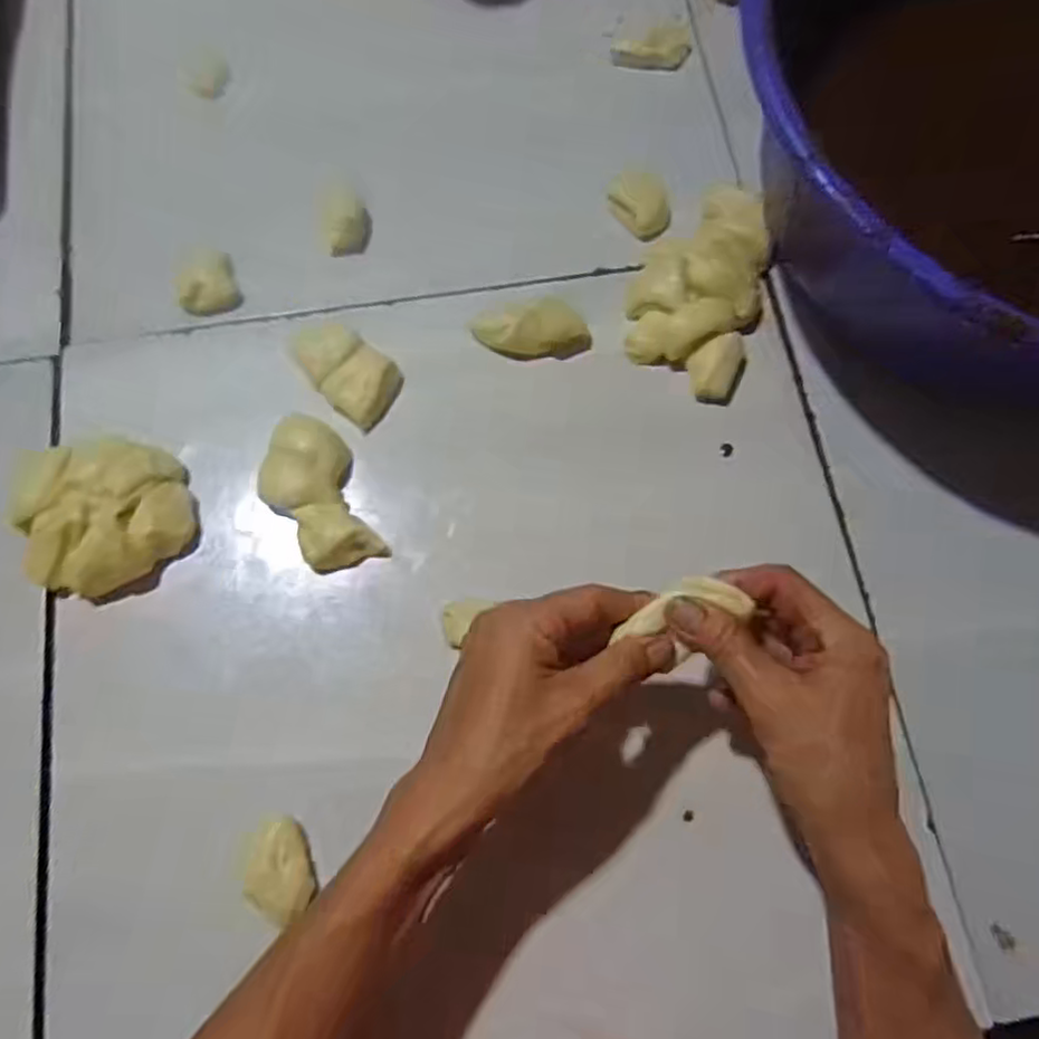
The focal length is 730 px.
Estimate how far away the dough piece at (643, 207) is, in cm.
52.8
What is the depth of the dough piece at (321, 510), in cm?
46.3
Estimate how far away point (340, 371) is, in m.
0.476
